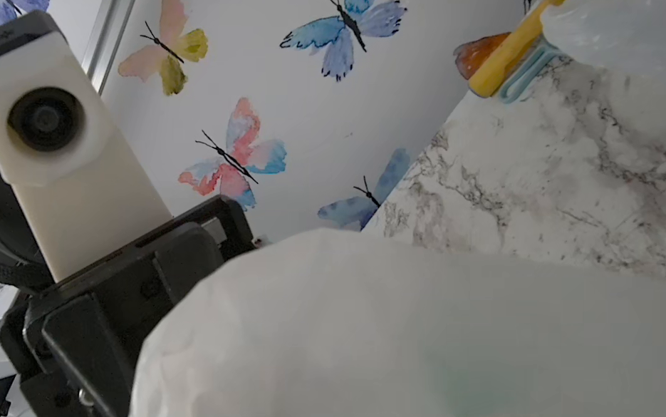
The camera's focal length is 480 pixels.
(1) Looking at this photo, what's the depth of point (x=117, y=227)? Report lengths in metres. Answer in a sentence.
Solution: Looking through the camera, point (x=117, y=227) is about 0.153 m away.
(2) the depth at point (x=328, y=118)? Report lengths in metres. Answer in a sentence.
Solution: Point (x=328, y=118) appears at a camera distance of 0.649 m.
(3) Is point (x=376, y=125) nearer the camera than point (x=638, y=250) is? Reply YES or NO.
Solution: NO
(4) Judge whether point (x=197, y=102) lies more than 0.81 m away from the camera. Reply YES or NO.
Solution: NO
